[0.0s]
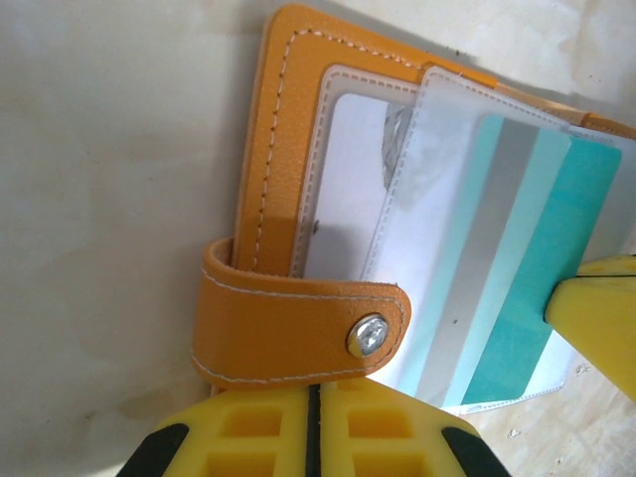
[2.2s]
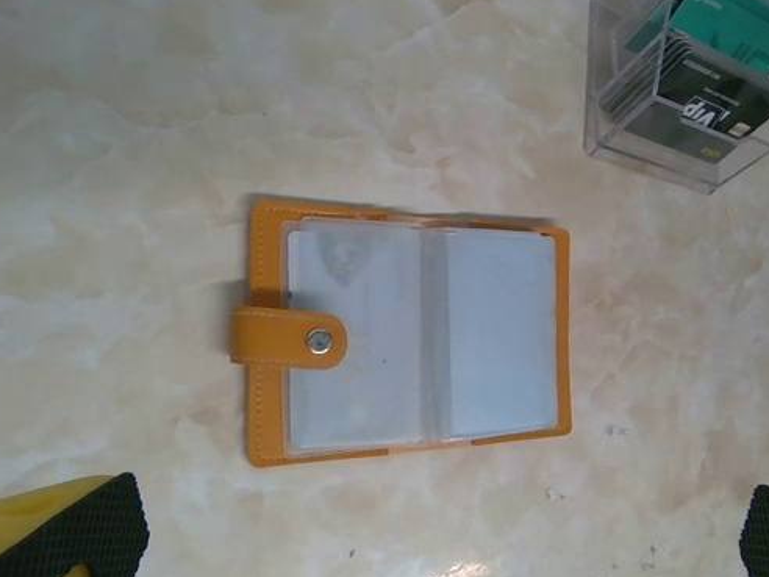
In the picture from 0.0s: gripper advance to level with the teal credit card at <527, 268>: 3 centimetres
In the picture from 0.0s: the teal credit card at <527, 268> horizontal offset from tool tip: 6 centimetres to the right
